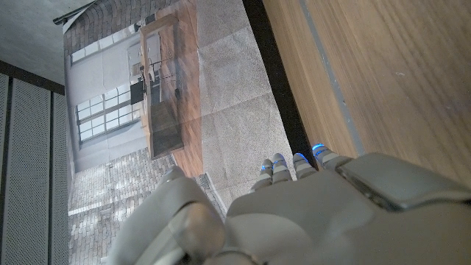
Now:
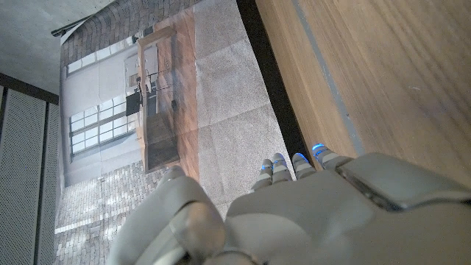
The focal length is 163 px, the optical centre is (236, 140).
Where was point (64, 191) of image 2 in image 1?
[74, 176]
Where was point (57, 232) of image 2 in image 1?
[70, 214]
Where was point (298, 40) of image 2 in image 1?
[299, 28]
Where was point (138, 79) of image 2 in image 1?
[142, 68]
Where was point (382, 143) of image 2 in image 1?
[373, 126]
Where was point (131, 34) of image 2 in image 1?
[133, 23]
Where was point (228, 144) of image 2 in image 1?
[230, 132]
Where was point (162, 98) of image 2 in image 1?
[165, 87]
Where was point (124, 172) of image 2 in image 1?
[131, 159]
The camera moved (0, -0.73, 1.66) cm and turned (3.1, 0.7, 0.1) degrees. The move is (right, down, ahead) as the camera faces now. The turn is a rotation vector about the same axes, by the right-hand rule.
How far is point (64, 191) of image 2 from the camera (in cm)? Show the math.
Same point in image 1: (74, 176)
Lens distortion: small
Corrected for the turn = (74, 176) rotated by (-3.1, -0.7, -0.1) degrees = (68, 186)
Shift in y = 186 - 191 = -5 px, too small to triangulate
Depth by eye ≈ 57.0 cm
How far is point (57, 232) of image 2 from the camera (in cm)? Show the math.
Same point in image 1: (70, 214)
Lens distortion: small, but non-square pixels can throw off triangulation
Depth by eye ≈ 54.0 cm
